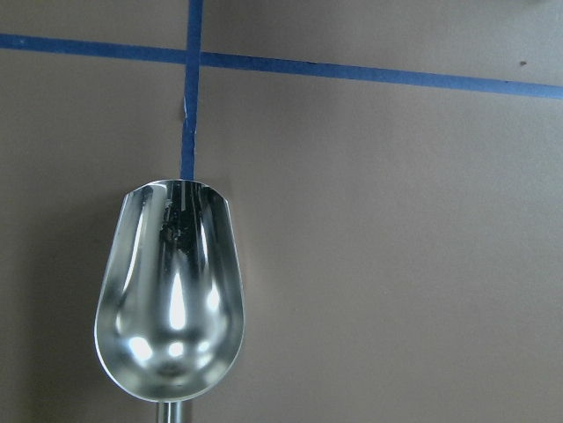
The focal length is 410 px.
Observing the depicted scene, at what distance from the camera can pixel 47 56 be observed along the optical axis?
0.288 m

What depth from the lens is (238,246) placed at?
1.025 feet

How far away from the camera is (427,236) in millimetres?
327

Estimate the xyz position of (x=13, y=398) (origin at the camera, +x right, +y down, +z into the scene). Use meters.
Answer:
(-0.200, 0.140, 0.300)

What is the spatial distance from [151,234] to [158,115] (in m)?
0.087

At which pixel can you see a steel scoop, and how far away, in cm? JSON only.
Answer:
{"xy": [171, 281], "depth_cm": 28.3}

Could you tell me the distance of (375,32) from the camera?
31.1 cm

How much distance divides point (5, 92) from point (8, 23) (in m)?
0.048

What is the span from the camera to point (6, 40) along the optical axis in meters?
0.284

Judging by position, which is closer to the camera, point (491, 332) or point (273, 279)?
point (273, 279)

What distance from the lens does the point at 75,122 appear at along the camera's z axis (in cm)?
29.2

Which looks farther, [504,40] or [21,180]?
[504,40]

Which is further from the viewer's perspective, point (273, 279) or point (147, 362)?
point (273, 279)

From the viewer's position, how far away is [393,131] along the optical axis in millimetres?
318

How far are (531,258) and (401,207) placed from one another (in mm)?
122

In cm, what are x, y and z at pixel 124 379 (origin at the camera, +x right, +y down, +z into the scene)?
(-10.6, 11.3, 27.1)

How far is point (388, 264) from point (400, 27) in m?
0.185

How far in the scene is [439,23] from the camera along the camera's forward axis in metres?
0.317
